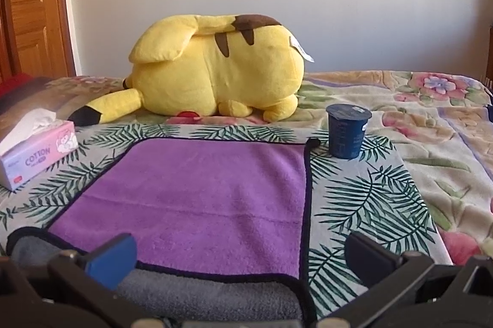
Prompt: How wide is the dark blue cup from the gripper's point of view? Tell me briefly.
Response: roughly 53 millimetres

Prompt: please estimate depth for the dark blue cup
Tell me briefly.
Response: 416 millimetres, roughly.

